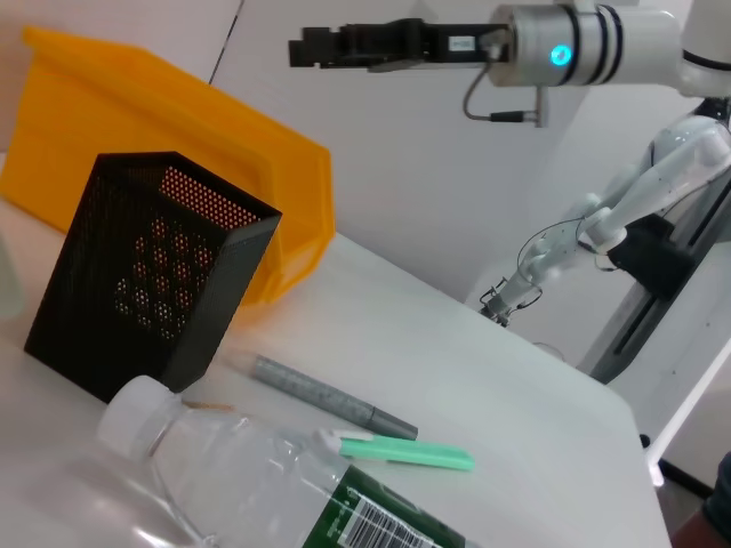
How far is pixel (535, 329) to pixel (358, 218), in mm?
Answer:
1651 millimetres
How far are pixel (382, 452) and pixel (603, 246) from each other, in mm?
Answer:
1583 millimetres
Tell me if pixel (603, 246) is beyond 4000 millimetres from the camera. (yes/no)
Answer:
No
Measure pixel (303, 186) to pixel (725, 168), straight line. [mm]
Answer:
1544 millimetres
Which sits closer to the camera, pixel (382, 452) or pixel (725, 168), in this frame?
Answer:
Pixel (382, 452)
